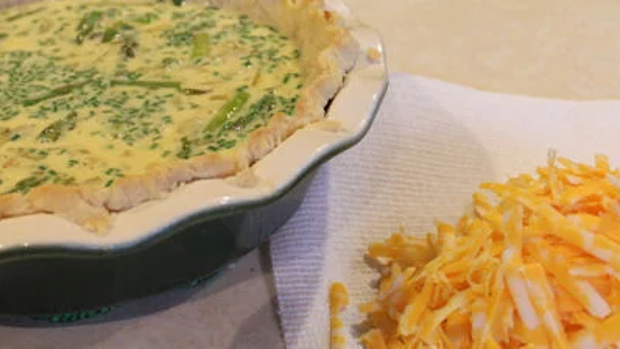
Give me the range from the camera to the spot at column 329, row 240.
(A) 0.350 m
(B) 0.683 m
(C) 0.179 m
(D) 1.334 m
B
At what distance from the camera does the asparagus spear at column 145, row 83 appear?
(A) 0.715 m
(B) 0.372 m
A
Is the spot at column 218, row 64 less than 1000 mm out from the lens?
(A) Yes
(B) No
A
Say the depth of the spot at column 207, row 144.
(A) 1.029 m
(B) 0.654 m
B
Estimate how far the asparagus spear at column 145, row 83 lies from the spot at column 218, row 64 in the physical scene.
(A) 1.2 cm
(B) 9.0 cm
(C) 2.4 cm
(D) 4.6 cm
D
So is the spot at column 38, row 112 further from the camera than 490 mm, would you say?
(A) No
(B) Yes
B
